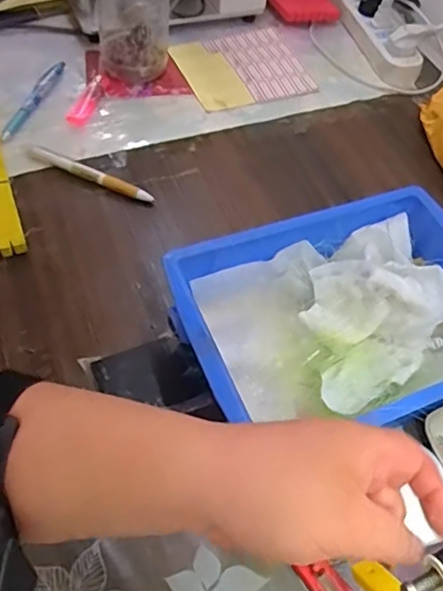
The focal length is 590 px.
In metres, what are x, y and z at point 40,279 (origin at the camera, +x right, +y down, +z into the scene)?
(-0.155, -0.015, 0.517)

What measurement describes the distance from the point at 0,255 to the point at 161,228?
0.471 ft

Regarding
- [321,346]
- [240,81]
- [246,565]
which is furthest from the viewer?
[240,81]

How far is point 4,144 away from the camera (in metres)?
0.610

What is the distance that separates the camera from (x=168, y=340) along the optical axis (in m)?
0.486

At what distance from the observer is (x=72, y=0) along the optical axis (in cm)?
76.9

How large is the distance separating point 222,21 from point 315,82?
165mm

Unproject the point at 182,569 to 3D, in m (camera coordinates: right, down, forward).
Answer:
(-0.024, 0.175, 0.391)

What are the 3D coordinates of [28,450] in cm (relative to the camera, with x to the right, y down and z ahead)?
(-8.7, 7.0, 27.6)

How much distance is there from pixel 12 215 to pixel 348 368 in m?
0.328

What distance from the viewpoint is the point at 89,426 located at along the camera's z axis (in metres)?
0.282

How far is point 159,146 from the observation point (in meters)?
0.636

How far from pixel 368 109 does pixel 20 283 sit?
0.445m

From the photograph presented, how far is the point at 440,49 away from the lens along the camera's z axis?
0.714m

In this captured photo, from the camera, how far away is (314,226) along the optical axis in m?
0.479

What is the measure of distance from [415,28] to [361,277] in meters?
0.415

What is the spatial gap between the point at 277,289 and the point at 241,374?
0.271 feet

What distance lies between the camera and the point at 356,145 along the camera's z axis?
0.659 metres

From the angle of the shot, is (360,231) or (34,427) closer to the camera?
(34,427)

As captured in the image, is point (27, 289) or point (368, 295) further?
point (27, 289)

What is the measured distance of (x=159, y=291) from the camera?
51.9 cm

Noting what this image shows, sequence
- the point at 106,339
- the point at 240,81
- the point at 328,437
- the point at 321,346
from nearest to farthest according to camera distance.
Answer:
the point at 328,437 → the point at 321,346 → the point at 106,339 → the point at 240,81

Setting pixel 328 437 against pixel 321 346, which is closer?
pixel 328 437
